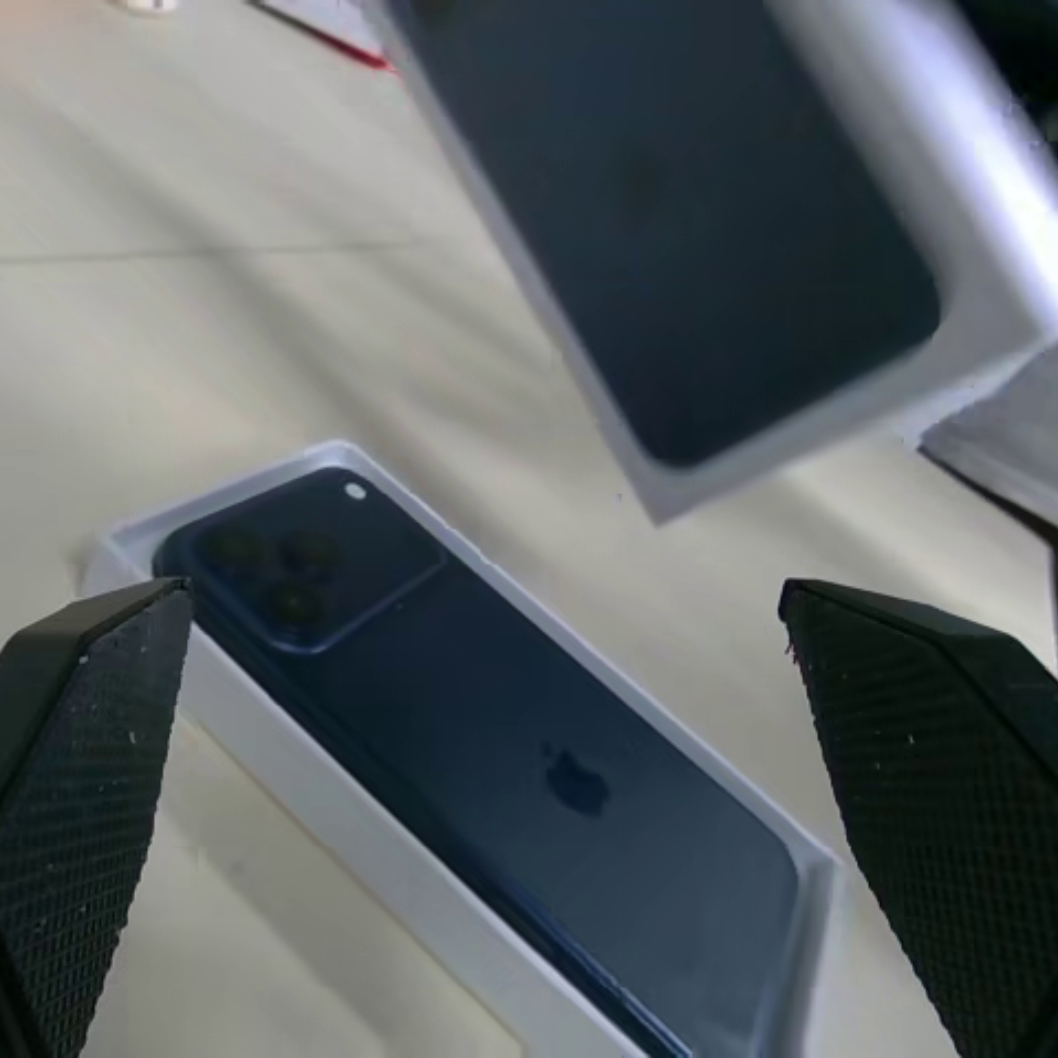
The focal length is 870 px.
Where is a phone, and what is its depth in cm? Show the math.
Pixel: (499, 772)
Edge pixels: (238, 502), (781, 1009)
Apparent size = √((781 − 238)² + (1009 − 502)²) = 743 px
Real size ≈ 15.7 cm
Distance = focal length × real size ÷ apparent size = 870 × 15.7 ÷ 743 = 18.4 cm
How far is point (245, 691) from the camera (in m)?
0.17
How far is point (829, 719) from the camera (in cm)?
9.2
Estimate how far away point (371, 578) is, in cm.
20.7
